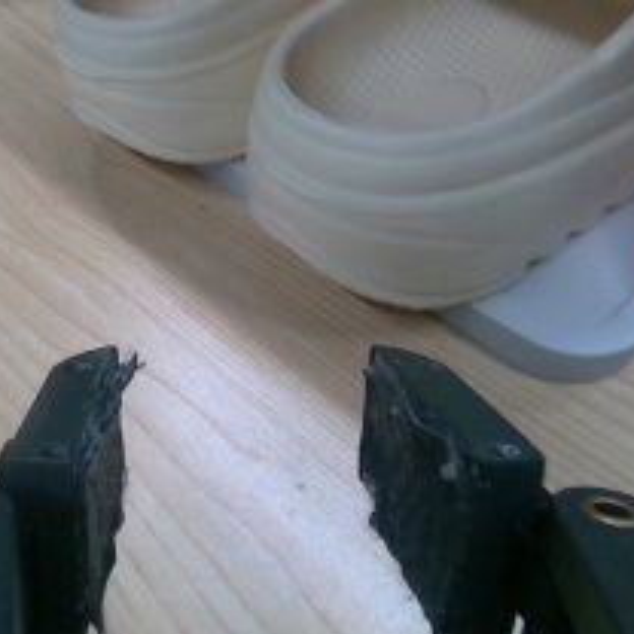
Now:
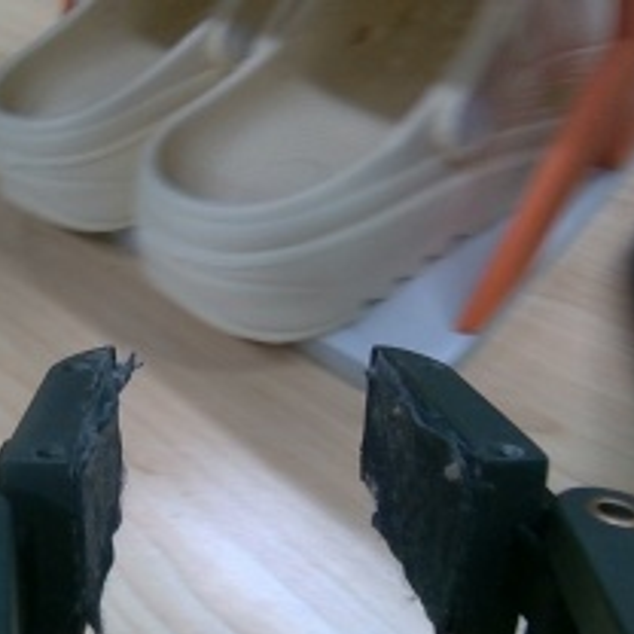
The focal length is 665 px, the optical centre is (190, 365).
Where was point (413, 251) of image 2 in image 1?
[597, 200]
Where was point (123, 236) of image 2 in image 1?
[218, 170]
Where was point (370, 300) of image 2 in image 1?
[534, 259]
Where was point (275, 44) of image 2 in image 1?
out of view
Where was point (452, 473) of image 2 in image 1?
on the gripper
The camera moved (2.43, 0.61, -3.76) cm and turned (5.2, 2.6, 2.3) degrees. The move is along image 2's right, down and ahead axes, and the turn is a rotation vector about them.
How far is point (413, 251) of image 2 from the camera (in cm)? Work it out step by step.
Same point in image 1: (597, 200)
Lens distortion: small
Without the rotation = (597, 200) rotated by (-5.2, -2.6, -2.3) degrees = (544, 251)
Parallax in x = 544 − 413 = 131 px
Pixels from centre = 544 − 190 = 354 px
Depth = (focal length × move right − pixels from centre × move ahead) / parallax = (665 × 2.43 − 354 × (-3.76)) / 131 = (1615.95 − (-1331.04)) / 131 = 2946.99 / 131 = 22.5 cm
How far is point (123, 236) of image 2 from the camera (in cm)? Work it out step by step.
Same point in image 1: (218, 170)
Lens distortion: small
Without the rotation = (218, 170) rotated by (-5.2, -2.6, -2.3) degrees = (181, 234)
Parallax in x = 181 − 123 = 58 px
Pixels from centre = 181 − 190 = -9 px
Depth = (focal length × move right − pixels from centre × move ahead) / parallax = (665 × 2.43 − (-9) × (-3.76)) / 58 = (1615.95 − 33.84) / 58 = 1582.11 / 58 = 27.3 cm
